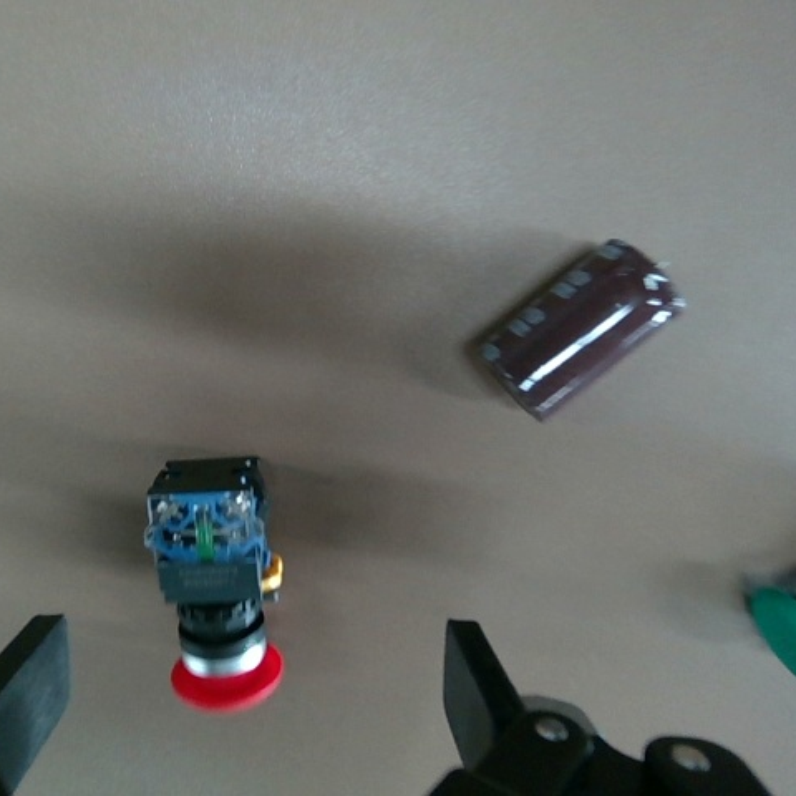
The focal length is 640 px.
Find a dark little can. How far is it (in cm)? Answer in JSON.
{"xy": [577, 327], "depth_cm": 18.3}
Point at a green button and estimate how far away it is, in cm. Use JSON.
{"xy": [790, 630], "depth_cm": 22.0}
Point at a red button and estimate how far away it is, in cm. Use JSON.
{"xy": [209, 584], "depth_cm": 20.3}
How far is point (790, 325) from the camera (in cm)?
20.5
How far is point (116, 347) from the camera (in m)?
0.209
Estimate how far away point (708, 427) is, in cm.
21.5
